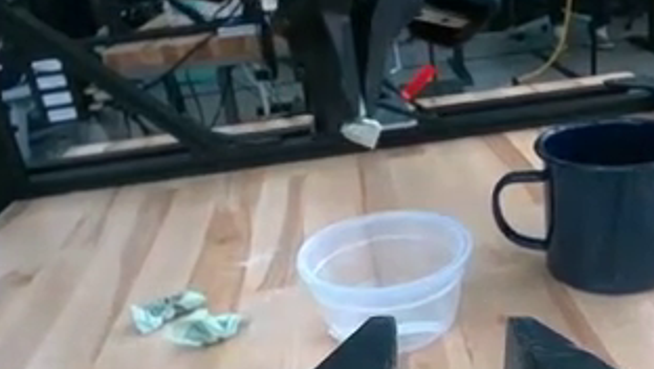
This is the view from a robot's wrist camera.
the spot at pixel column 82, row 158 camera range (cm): 83.4
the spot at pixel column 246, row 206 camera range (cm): 66.4
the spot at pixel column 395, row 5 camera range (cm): 38.2
